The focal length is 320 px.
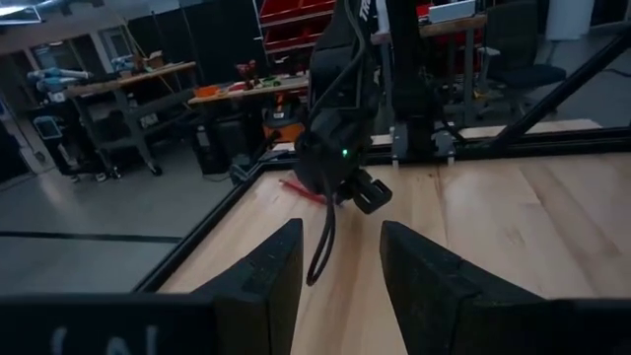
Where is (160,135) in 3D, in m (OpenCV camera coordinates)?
(-1.866, -0.533, 3.770)

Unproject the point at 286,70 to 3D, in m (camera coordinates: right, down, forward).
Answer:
(-0.308, -1.086, 3.148)

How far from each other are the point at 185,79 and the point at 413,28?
3932 mm

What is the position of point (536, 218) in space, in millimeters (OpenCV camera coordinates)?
(303, 52, 437)

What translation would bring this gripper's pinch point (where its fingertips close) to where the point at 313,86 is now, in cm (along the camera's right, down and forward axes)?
(-1.6, -13.7, 28.9)

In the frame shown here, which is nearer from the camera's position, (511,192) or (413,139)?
(511,192)

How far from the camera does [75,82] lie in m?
3.369

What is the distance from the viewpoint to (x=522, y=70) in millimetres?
2814

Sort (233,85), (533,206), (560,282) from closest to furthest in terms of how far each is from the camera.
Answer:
(560,282)
(533,206)
(233,85)

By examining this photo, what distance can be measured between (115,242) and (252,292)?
2759mm

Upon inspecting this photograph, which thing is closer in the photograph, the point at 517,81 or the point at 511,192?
the point at 511,192

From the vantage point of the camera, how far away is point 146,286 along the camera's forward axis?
43.3cm

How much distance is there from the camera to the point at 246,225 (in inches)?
21.98

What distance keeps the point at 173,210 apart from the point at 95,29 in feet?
10.876

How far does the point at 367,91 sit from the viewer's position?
0.374m

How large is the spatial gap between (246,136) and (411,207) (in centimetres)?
259.5

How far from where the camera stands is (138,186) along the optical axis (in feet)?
10.713

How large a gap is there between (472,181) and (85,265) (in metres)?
2.489

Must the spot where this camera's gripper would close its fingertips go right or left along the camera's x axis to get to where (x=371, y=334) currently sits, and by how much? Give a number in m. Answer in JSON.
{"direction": "right", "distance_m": 0.044}

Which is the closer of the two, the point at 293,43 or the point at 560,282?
the point at 560,282

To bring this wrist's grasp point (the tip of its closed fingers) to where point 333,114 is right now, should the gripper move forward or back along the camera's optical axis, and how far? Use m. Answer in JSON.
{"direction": "forward", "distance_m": 0.262}

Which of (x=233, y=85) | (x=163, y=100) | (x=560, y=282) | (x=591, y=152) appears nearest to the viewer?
(x=560, y=282)

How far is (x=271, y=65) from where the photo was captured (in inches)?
126.79

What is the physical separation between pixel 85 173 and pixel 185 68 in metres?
1.667

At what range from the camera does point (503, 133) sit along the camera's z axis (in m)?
0.606

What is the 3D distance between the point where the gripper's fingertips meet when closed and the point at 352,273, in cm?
31.6

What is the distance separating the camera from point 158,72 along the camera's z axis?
3585mm
